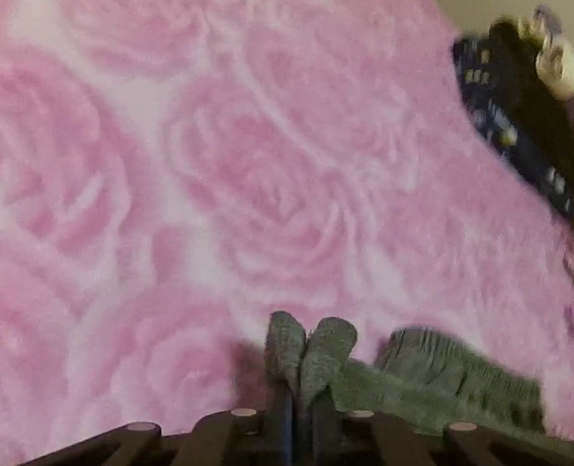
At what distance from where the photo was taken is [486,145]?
1.886ft

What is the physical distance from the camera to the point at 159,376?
0.162 metres

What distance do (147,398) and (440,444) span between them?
10.8cm

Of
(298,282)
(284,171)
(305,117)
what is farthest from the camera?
(305,117)

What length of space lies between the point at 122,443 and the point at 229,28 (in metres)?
0.285

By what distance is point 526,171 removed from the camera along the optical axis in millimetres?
615

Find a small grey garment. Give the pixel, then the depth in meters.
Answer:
(440, 379), 0.234 meters

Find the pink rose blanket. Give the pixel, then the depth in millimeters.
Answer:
(93, 157), 187 millimeters

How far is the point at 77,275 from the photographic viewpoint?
160 mm

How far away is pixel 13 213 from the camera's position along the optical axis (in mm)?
153

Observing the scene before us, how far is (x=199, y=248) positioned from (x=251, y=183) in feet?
0.182

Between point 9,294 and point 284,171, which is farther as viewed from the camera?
point 284,171

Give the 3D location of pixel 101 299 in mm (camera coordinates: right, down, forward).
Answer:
(-68, 23, 162)

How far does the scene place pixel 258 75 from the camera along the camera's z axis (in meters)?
0.295

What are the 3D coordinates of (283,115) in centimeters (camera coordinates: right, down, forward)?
(-0.2, -7.4, 29.1)

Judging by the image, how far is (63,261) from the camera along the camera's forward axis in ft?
0.520

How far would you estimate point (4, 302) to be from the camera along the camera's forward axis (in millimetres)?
137

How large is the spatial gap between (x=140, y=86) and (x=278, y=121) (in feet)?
0.301

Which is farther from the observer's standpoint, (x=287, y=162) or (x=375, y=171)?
(x=375, y=171)
